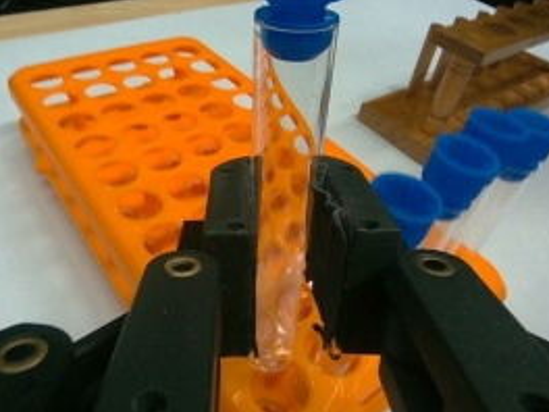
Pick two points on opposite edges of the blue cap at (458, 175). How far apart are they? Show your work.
Physical size ≈ 1.5 cm
Edge pixels: (433, 152), (477, 193)
Size in pixels = √((477 − 433)² + (193 − 152)²) = 60 px
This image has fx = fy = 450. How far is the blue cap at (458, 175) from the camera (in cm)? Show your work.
Distance = focal length × physical size ÷ size in pixels = 450 × 1.5 ÷ 60 = 11.2 cm
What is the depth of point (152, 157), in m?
0.212
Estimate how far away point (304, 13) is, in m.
0.063
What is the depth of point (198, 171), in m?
0.205
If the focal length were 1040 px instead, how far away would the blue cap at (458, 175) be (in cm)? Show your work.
Distance = focal length × physical size ÷ size in pixels = 1040 × 1.5 ÷ 60 = 26.0 cm
